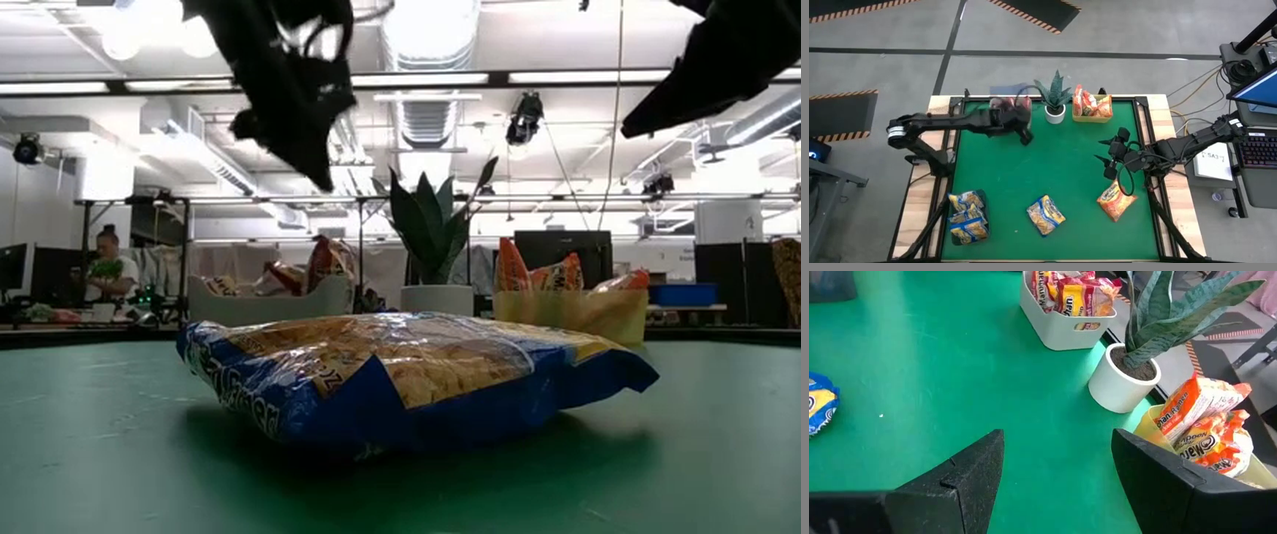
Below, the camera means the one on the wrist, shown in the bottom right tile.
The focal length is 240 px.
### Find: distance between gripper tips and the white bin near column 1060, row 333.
13.8 inches.

